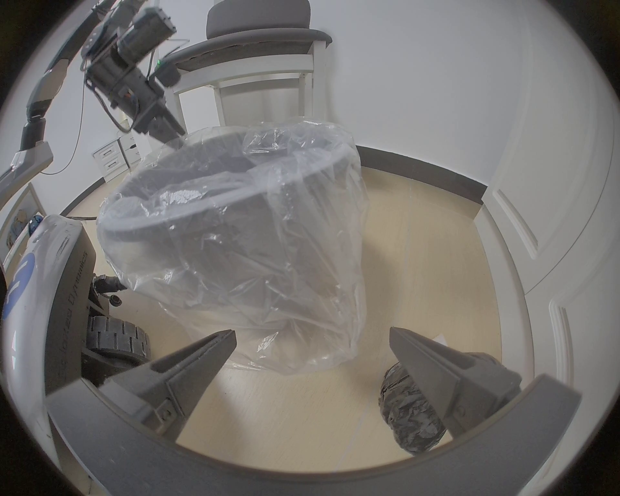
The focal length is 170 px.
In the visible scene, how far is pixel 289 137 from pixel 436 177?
73.7cm

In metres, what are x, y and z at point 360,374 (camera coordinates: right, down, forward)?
(0.072, 0.180, 0.200)

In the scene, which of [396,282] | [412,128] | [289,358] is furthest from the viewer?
[412,128]

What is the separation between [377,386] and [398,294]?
0.546 feet

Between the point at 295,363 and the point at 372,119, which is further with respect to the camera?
the point at 372,119

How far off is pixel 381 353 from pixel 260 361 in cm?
18.3

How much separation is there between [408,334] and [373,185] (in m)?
0.63

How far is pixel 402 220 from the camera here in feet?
1.47

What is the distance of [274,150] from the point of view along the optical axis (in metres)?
0.20

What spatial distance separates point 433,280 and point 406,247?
0.328 ft

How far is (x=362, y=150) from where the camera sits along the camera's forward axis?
69.3 centimetres

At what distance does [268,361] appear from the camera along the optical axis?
213 mm

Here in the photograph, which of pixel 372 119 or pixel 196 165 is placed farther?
pixel 372 119

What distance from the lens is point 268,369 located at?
0.673 feet

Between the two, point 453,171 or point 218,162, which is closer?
point 218,162

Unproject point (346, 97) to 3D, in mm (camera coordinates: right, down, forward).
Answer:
(158, -658, 557)

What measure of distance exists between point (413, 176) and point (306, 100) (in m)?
0.57

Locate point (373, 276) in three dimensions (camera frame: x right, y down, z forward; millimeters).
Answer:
(126, 54, 318)

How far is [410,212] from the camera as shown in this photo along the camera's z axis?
0.48 metres

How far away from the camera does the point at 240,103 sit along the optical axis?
1.897ft

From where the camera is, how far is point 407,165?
636 mm

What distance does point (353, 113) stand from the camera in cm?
59.7

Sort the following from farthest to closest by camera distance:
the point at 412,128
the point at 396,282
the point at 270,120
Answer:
the point at 270,120
the point at 412,128
the point at 396,282
